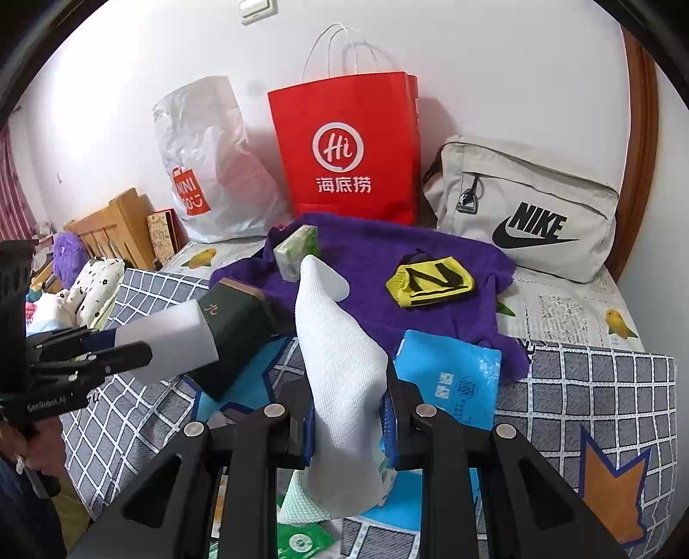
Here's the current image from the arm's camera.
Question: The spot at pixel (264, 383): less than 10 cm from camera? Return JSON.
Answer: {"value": false}

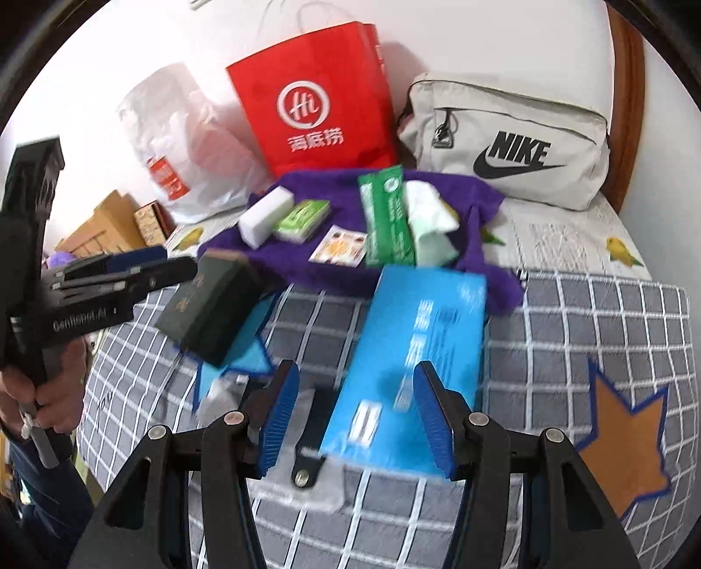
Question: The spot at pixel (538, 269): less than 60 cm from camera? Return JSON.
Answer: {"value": true}

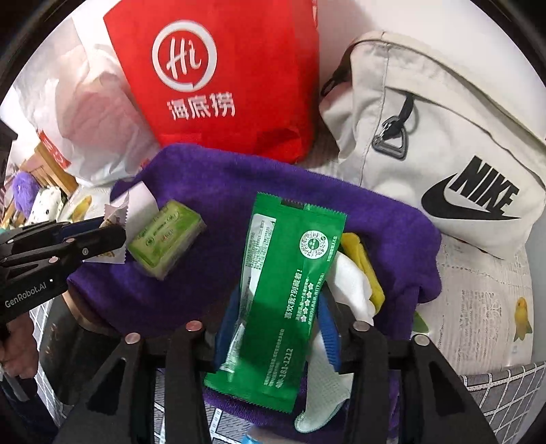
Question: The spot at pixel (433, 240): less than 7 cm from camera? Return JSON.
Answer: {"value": false}

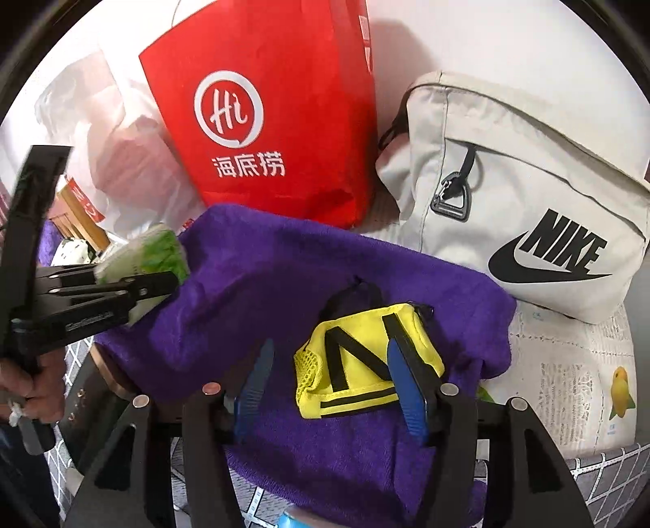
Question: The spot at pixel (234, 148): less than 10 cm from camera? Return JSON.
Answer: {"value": false}

